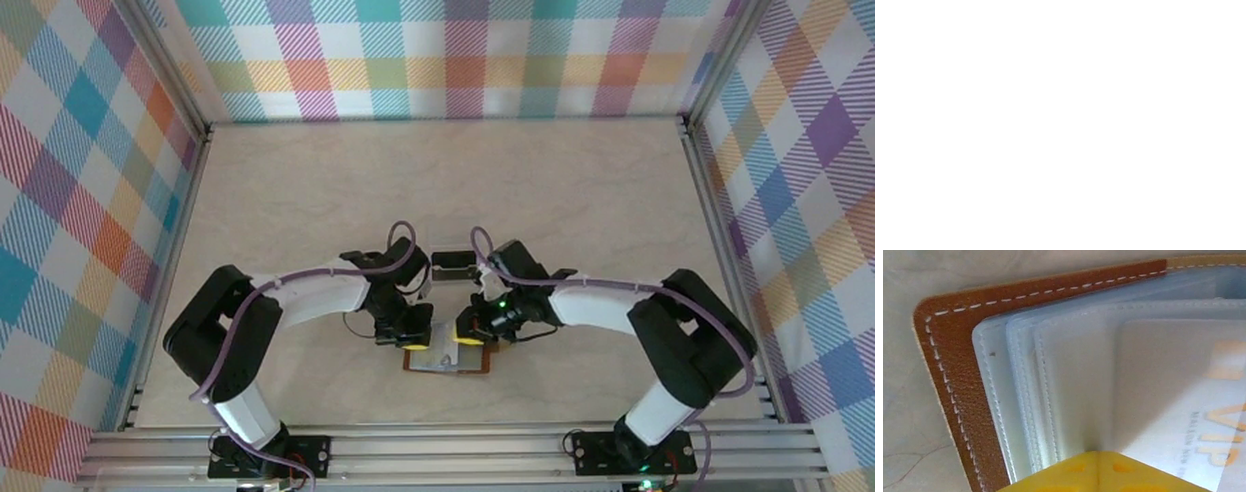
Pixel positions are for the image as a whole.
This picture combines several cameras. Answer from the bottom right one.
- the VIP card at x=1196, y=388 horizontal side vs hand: Right
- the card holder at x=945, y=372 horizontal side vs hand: Left
